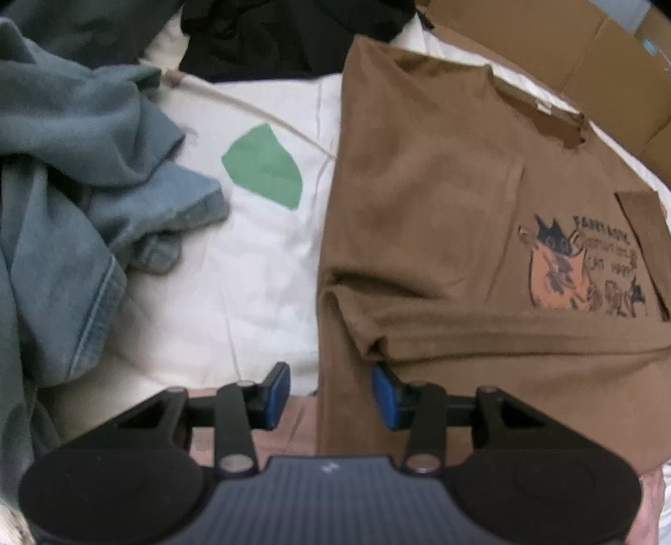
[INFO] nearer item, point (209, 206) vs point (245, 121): point (209, 206)
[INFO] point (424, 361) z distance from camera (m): 0.18
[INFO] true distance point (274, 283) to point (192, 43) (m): 0.29
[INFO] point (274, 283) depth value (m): 0.19
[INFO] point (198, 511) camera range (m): 0.04
